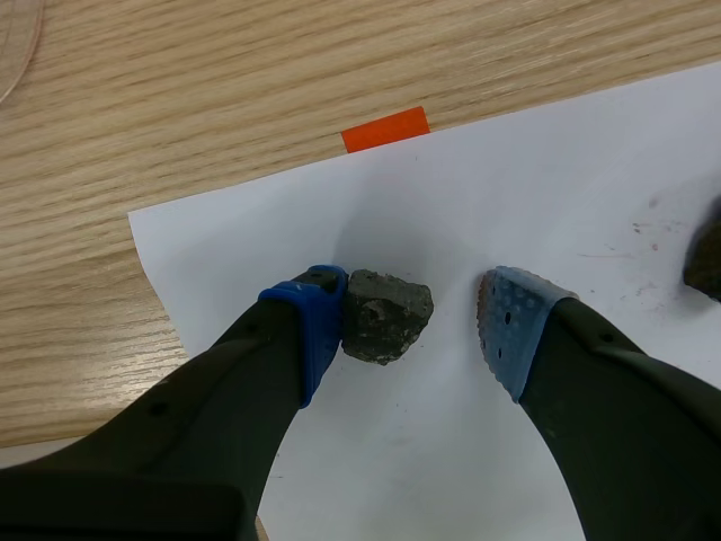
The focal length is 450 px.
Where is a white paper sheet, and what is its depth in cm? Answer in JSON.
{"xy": [587, 192], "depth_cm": 10.4}
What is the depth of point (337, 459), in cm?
14.0
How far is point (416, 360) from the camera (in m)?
0.125
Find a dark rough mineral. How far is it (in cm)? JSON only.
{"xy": [386, 310], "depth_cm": 11.9}
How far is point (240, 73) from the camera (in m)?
0.101
